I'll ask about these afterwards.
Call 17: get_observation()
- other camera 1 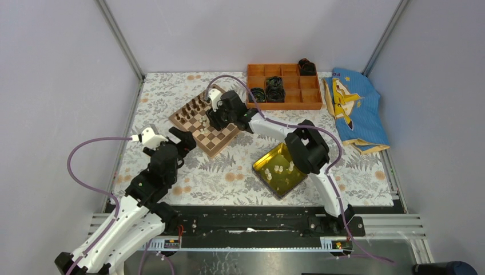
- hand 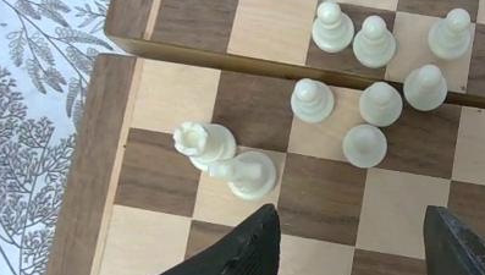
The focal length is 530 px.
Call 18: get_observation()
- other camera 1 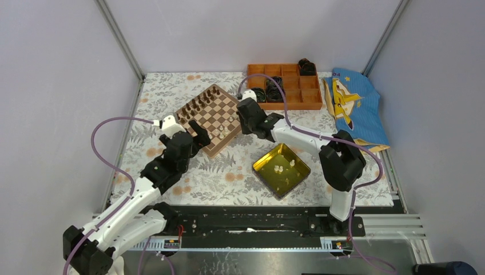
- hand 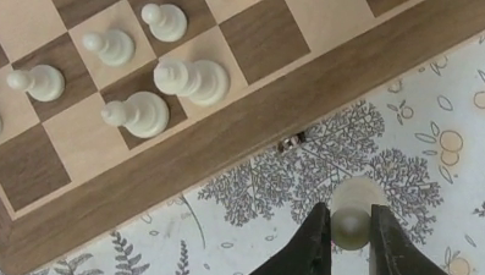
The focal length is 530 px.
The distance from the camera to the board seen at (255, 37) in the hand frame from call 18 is 23.3 cm.
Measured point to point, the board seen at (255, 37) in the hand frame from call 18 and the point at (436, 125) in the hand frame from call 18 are 9.2 cm apart.
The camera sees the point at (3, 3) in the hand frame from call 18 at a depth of 26.4 cm.
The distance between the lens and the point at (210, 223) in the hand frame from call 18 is 26.6 cm.
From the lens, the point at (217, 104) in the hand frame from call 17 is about 20.7 cm away.
